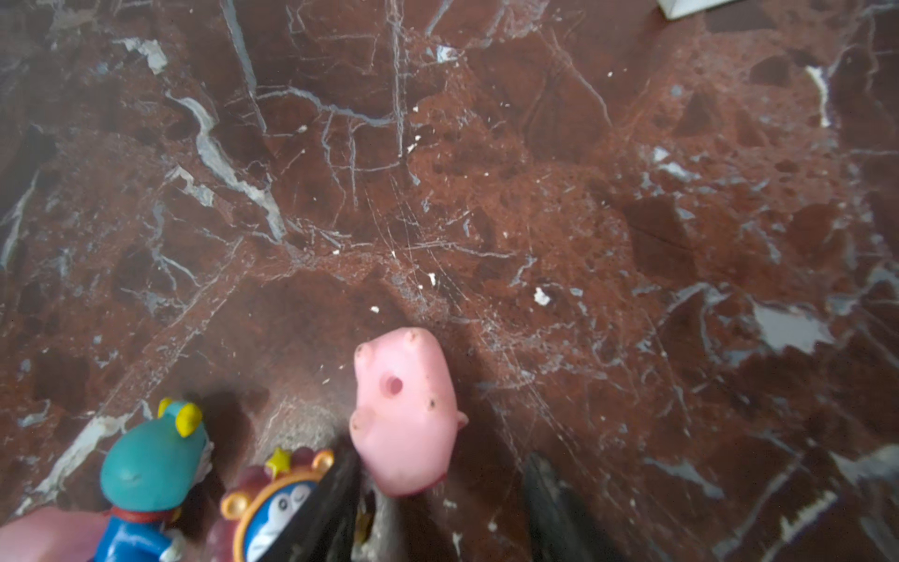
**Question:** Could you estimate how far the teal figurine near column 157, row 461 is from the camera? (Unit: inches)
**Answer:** 4.0 in

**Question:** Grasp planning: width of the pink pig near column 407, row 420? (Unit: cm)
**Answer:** 3.2 cm

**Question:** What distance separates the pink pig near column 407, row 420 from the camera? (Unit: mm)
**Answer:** 89 mm

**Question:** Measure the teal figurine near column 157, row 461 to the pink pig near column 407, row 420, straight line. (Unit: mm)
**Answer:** 83 mm

